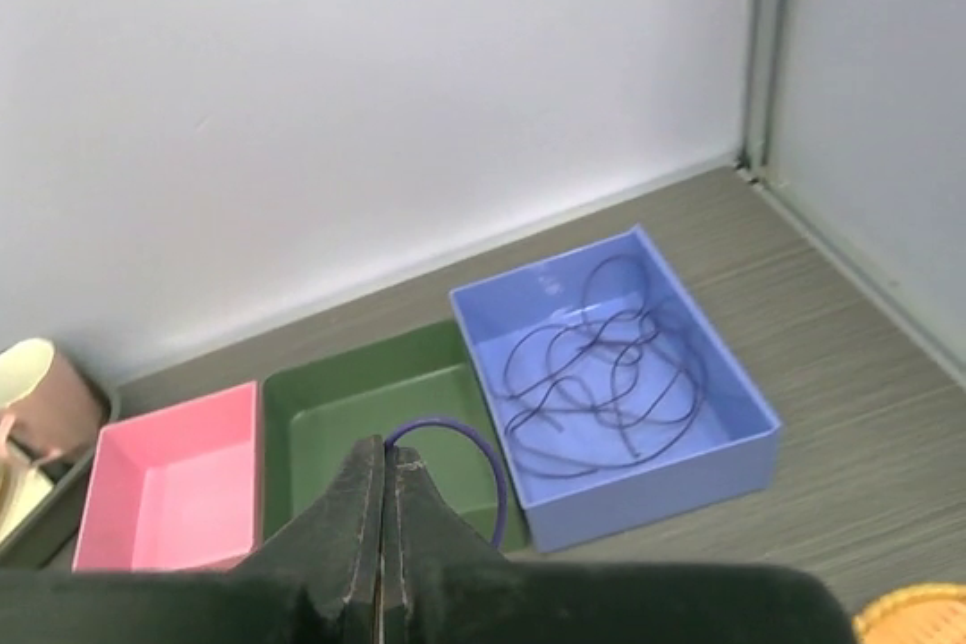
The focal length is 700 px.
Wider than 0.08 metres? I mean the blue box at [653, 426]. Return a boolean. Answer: true
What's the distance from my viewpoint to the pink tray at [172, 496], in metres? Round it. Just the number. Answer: 0.63
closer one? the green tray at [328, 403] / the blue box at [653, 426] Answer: blue box
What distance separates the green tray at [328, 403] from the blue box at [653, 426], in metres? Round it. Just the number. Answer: 0.29
